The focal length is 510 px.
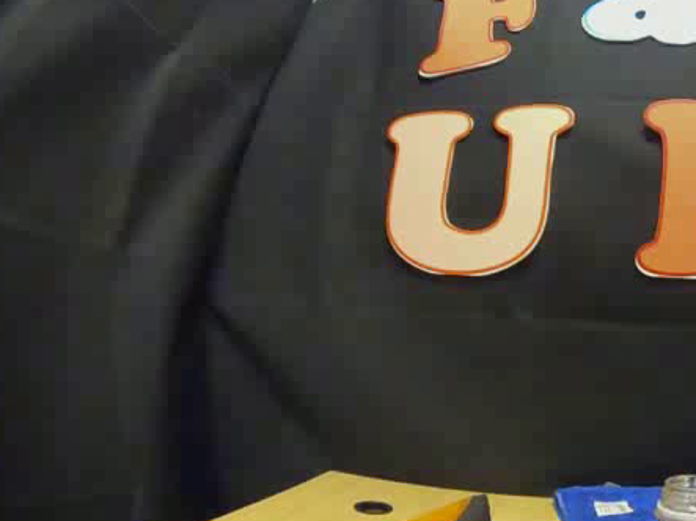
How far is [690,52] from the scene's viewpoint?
623 mm

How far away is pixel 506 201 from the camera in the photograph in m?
0.703

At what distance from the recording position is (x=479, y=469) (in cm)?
67.0

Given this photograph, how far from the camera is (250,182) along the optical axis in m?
0.928

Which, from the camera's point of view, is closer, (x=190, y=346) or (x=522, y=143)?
(x=522, y=143)

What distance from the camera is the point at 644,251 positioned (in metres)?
0.585

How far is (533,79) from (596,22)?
0.181 m

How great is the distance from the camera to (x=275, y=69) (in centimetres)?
100.1

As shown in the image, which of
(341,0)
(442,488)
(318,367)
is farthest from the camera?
(341,0)

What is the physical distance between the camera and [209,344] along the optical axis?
91.1 centimetres

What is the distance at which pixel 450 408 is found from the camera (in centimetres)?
69.7

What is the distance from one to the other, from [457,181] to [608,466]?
0.534 metres

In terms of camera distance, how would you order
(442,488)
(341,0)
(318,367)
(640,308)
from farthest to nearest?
(341,0) → (318,367) → (442,488) → (640,308)

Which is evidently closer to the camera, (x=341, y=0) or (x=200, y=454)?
(x=200, y=454)

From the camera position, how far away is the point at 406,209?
78.3 cm

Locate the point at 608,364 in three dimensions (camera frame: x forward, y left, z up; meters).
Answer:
(0.592, -0.342, -0.163)

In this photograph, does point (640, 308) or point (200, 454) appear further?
point (200, 454)

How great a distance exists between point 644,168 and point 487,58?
0.385 metres

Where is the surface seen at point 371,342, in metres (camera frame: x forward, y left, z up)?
(0.766, -0.033, -0.140)

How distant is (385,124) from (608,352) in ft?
1.822

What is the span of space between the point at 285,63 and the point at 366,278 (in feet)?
1.836

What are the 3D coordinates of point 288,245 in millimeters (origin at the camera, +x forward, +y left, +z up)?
(864, 105, 29)

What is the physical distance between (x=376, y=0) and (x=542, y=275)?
30.19 inches
